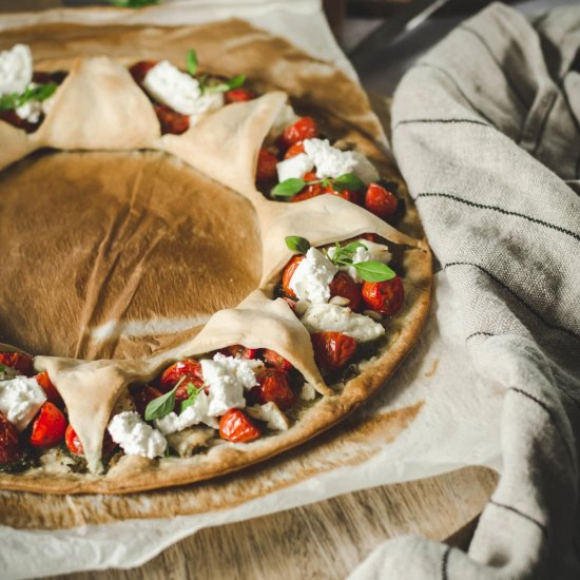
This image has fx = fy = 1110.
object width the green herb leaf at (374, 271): 1.1 centimetres
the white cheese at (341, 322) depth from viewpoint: 64.4 centimetres
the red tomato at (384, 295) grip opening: 2.4 centimetres
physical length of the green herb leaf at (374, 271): 2.6 centimetres
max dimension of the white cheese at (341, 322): 4.8 centimetres
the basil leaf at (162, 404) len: 3.1 centimetres
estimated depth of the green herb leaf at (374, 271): 64.8 centimetres
